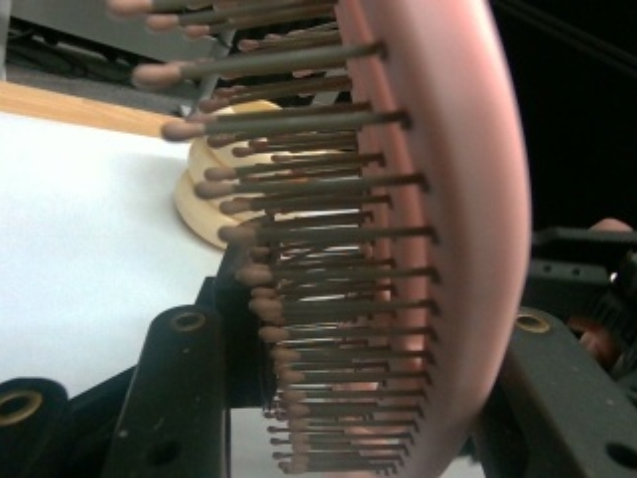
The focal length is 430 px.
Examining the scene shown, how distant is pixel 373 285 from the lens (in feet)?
0.230

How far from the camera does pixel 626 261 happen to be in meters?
0.180

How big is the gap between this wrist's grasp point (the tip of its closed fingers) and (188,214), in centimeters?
24.2

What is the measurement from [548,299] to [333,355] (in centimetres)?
14.2

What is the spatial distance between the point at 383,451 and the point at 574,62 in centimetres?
132.8

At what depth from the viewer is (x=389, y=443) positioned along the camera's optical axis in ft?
0.273

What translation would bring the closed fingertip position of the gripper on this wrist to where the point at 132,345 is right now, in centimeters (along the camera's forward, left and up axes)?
(12.2, 10.7, -5.2)

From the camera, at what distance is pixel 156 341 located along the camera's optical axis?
6.9 centimetres

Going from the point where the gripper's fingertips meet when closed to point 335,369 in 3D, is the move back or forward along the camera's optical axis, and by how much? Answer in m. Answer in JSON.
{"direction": "back", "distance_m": 0.037}

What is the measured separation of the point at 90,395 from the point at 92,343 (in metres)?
0.185

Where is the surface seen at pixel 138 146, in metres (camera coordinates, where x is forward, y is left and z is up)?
(0.398, 0.170, 0.087)

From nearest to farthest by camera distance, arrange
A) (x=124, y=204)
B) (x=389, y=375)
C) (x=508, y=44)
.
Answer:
(x=389, y=375) → (x=124, y=204) → (x=508, y=44)

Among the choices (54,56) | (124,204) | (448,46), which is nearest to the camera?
(448,46)

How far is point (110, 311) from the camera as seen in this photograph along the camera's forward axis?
24.6 cm

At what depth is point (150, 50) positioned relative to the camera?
5.282 ft

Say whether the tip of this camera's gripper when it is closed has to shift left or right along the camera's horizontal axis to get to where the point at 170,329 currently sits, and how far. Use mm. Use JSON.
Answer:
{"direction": "left", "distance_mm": 28}

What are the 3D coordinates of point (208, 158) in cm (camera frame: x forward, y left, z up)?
(30.9, 8.0, 5.8)

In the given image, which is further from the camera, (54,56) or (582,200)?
(54,56)

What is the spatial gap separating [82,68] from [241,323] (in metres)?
2.136

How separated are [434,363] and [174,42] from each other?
1.827 m

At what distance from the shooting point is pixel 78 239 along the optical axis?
27.4 cm

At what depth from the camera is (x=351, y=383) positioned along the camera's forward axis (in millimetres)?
77

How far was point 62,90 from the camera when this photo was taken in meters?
1.593

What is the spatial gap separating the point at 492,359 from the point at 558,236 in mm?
148

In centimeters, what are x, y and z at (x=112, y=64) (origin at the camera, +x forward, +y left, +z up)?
(198.3, 97.6, 82.6)

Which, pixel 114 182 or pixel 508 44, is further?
pixel 508 44

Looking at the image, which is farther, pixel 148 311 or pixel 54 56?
pixel 54 56
